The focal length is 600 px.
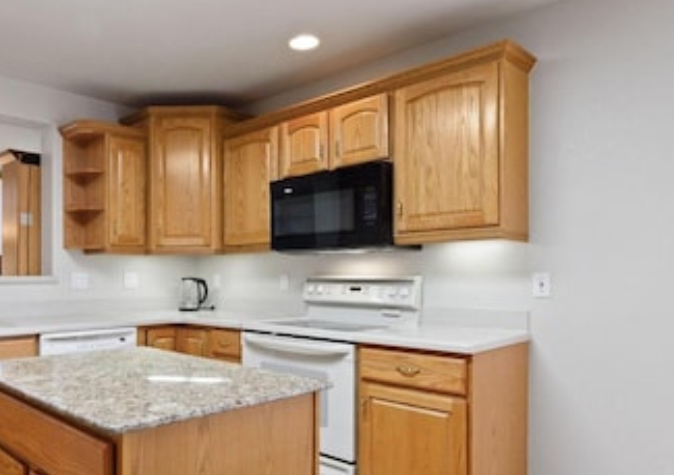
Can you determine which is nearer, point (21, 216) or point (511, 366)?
point (511, 366)

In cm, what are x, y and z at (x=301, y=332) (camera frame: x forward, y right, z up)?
(294, -18, -48)

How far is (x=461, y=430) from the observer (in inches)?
95.0

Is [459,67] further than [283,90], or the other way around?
[283,90]

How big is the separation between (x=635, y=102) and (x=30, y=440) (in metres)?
2.59

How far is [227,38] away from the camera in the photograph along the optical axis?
3.07 m

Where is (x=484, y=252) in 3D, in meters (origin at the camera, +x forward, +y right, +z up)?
(3.06, 0.68, -0.09)

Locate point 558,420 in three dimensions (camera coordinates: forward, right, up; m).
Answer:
(2.79, 0.96, -0.82)

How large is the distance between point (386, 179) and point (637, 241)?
108 cm

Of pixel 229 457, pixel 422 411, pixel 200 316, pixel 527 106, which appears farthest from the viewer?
pixel 200 316

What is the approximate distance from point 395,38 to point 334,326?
1.48 meters

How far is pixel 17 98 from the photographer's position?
3.44 meters

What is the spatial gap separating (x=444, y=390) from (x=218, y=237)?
6.26 ft

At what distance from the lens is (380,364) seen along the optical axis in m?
2.67

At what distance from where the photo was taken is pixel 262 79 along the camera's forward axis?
3.73 meters

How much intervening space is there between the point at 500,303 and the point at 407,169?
0.77 meters

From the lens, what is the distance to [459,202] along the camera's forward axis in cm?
284

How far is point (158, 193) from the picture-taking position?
12.3ft

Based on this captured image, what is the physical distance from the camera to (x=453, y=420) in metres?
2.44

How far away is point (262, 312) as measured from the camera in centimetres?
393

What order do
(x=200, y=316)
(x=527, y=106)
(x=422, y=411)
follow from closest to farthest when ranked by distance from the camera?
(x=422, y=411), (x=527, y=106), (x=200, y=316)

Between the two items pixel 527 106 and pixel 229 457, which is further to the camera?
pixel 527 106

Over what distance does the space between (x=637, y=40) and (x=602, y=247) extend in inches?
32.4
